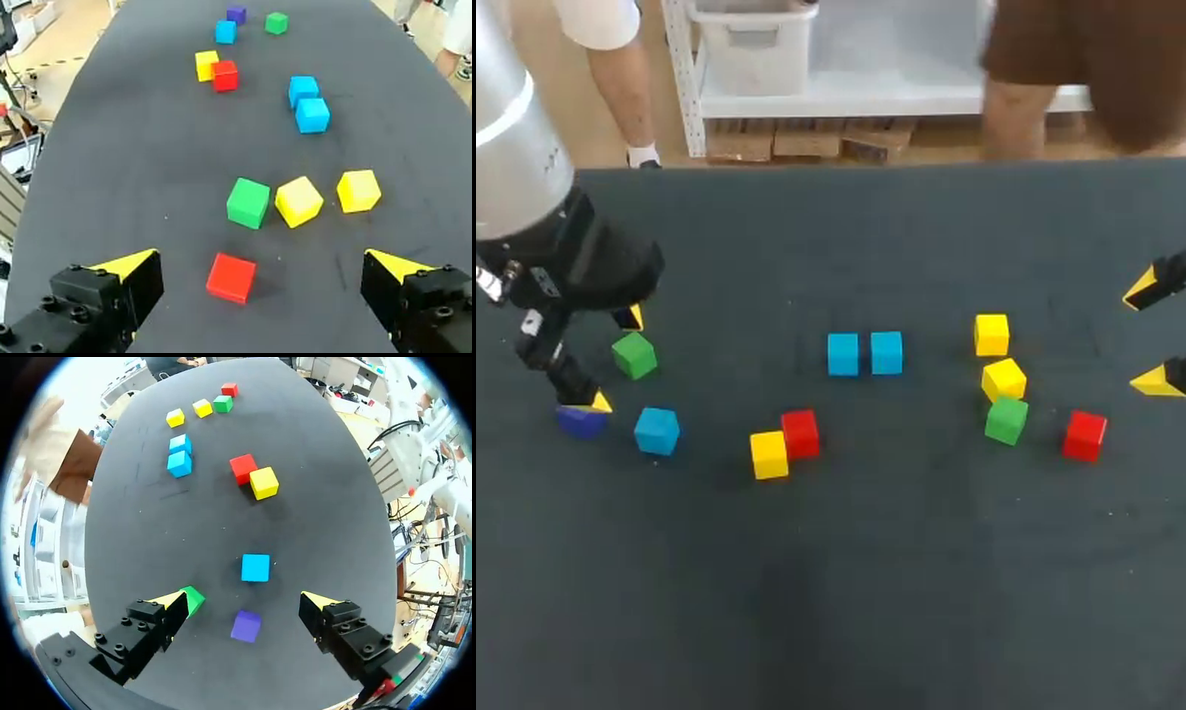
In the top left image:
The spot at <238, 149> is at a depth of 30.5cm.
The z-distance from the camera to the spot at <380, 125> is 32.5cm.
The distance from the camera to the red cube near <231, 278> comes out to 19.8cm.
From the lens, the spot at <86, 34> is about 198.1cm away.
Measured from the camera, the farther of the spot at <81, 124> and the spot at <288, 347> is the spot at <81, 124>.
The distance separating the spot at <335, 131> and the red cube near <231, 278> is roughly 21.8cm.
